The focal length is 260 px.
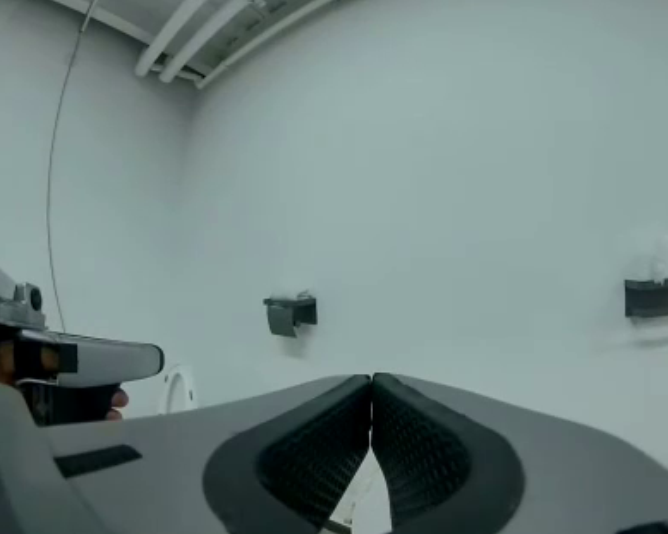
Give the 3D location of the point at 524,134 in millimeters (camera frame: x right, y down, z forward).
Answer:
(529, -373, 563)

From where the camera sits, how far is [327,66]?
3.171ft

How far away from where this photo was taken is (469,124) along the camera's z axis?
653mm

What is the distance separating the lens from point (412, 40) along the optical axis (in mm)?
747

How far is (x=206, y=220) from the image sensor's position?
1.40 metres

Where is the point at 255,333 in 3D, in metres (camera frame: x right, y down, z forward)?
(-0.353, 0.297, 1.145)

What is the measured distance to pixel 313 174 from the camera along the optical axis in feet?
3.21

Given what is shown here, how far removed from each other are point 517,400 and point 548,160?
2.219 feet

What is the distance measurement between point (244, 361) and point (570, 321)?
49.67 inches

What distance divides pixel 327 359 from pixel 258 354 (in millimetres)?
374

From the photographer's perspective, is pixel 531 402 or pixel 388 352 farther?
pixel 388 352

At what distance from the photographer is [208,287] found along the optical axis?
1.36m

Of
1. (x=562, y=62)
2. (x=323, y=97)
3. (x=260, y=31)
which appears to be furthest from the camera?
(x=260, y=31)

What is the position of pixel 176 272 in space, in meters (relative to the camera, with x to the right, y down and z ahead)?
(-1.017, 0.042, 1.588)

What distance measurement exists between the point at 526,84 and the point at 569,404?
0.94m

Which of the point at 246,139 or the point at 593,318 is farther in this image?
the point at 246,139

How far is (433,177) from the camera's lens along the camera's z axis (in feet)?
2.36

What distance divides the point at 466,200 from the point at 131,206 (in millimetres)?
1787

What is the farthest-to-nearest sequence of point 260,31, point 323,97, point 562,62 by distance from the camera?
1. point 260,31
2. point 323,97
3. point 562,62

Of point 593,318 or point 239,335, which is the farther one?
point 239,335

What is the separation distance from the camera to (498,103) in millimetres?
598

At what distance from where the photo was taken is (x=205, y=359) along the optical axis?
1.38 meters

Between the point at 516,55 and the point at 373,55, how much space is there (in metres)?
0.54
